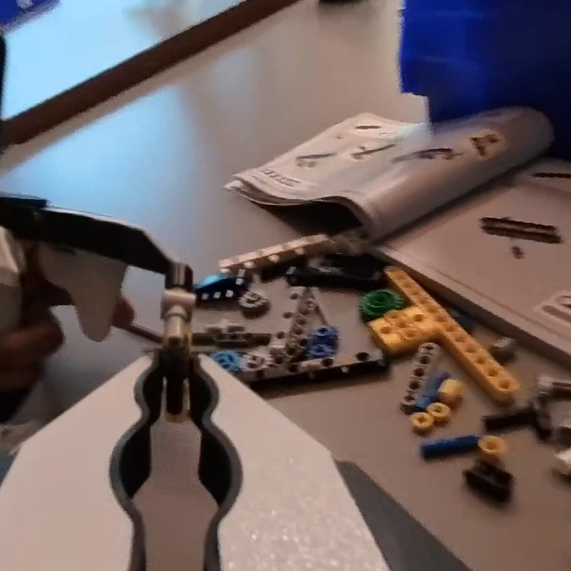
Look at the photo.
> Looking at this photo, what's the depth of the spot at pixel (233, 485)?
84 mm
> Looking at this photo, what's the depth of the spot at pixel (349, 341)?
277 mm
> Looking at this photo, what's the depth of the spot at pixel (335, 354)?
270 mm
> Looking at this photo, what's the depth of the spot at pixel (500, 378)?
230 mm
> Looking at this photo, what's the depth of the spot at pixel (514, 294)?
273 mm
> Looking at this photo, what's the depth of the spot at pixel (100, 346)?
315 mm
